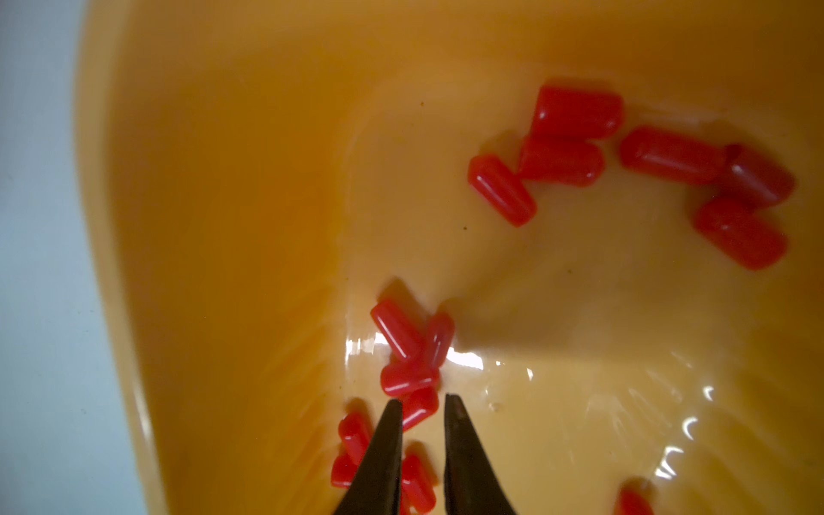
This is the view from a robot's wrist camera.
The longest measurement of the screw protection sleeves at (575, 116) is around 24 millimeters.
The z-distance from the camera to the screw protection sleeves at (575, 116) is 81 millimeters.
